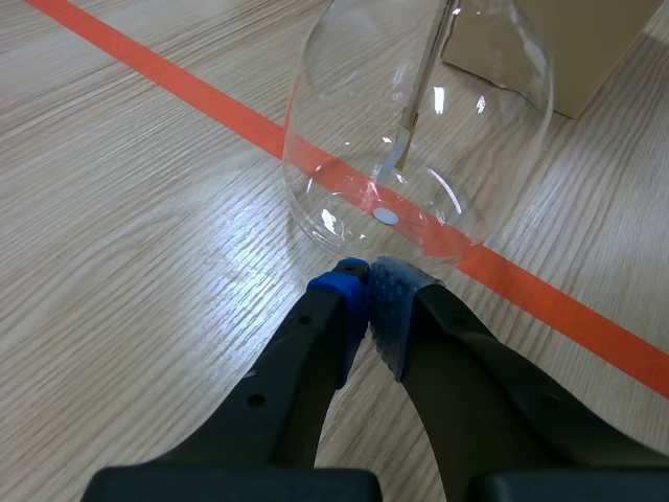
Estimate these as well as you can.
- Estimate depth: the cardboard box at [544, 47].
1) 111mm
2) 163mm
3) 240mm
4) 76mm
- 3
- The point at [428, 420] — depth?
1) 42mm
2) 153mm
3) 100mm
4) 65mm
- 3
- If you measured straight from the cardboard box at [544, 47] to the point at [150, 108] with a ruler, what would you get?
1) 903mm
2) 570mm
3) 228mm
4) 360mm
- 3
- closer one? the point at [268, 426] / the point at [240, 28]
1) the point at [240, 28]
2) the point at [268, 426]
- 2
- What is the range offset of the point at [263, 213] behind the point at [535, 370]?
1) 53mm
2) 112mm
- 2
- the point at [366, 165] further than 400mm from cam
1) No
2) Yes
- 1
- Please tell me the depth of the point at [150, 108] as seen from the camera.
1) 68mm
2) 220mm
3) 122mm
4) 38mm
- 2
